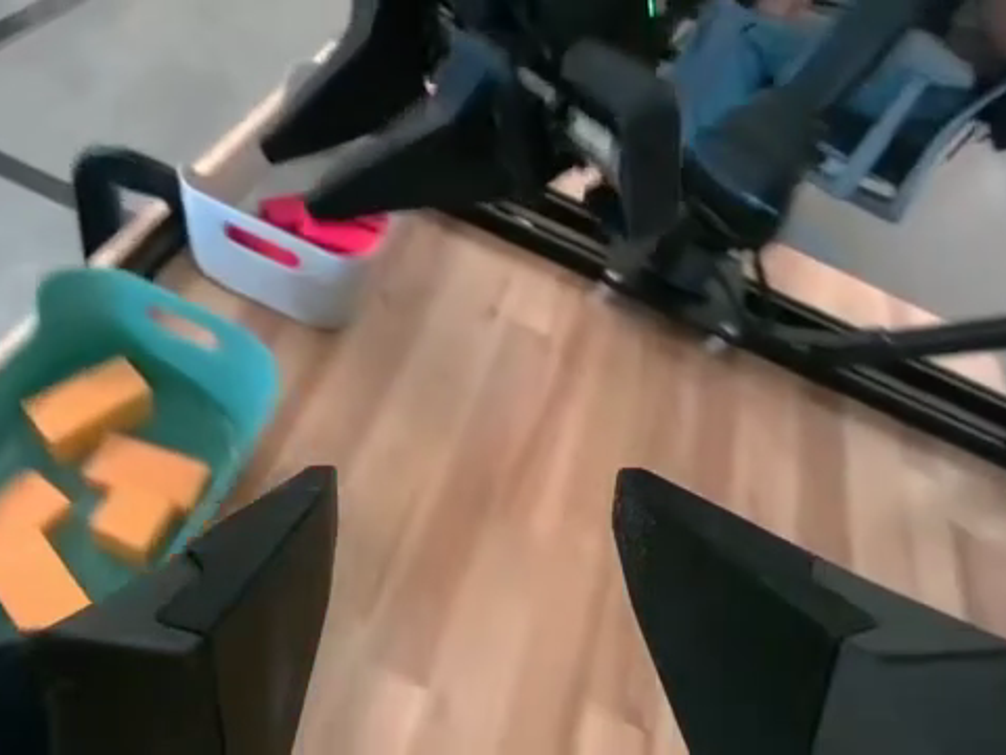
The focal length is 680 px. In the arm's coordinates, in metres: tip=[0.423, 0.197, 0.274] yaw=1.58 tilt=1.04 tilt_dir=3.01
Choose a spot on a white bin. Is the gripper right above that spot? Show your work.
White bin: at (265, 256)
Going straight down, the gripper lands: below the picture
Error right in the picture: about -0.069 m
Error up in the picture: about 0.294 m
Picture right, in the arm's axes = (cos(yaw), sin(yaw)) = (cos(1.58), sin(1.58)) = (-0.009, 1.000)
Picture up, in the arm's axes = (-sin(yaw), cos(yaw)) = (-1.000, -0.009)
Move = error right * picture right + error up * picture up = -0.069 * (-0.009, 1.000) + 0.294 * (-1.000, -0.009) = (-0.293, -0.072) m
Target = tip + move = (0.423, 0.197) + (-0.293, -0.072) = (0.130, 0.125) m
Distance to move = sqrt((-0.293)^2 + (-0.072)^2) = 0.302 m
Lined up (within 0.02 m)? 0.302 >= 0.02, so no
